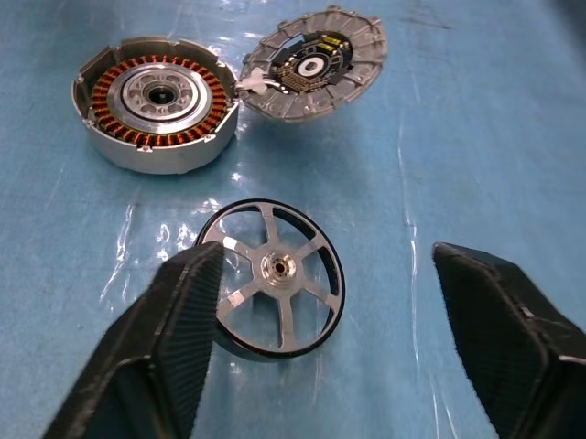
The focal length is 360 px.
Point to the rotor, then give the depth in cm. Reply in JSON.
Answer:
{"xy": [275, 275], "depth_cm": 18.6}

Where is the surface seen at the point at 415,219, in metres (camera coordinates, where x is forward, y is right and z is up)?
(0.249, 0.087, 0.001)

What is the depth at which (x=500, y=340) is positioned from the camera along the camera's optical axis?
0.072 metres

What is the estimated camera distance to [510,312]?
0.069m

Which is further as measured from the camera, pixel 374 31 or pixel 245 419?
pixel 374 31

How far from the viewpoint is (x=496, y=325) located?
2.88 inches

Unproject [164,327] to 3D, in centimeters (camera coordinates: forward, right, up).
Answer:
(6.5, -2.2, -1.9)

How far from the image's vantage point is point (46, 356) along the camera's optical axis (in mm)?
168

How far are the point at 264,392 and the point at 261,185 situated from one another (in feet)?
0.404

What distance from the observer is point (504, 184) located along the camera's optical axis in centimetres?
28.3

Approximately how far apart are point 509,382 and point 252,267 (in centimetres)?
13.2

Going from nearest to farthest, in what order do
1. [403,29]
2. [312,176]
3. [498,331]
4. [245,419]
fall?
[498,331]
[245,419]
[312,176]
[403,29]

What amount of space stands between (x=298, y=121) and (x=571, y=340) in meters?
0.166

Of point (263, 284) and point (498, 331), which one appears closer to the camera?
point (498, 331)

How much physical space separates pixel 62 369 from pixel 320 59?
21.6 centimetres

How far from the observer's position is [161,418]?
0.064 metres

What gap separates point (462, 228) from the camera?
0.254m

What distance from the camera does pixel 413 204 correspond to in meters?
0.255
